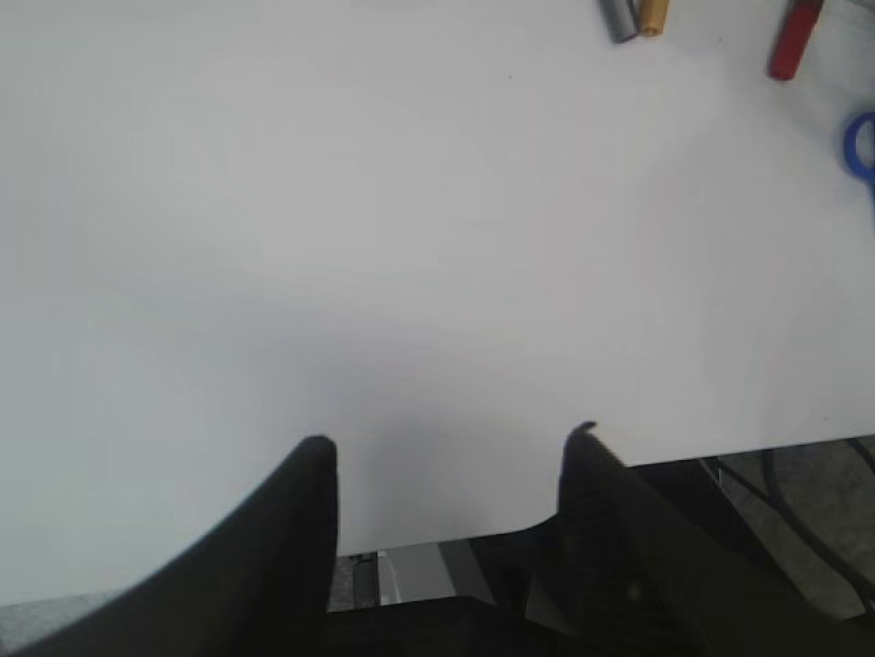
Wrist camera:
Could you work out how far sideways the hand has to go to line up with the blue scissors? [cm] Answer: 21.5 right
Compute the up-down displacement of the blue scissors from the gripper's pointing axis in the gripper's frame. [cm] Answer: 1.4 up
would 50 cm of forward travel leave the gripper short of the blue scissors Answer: No
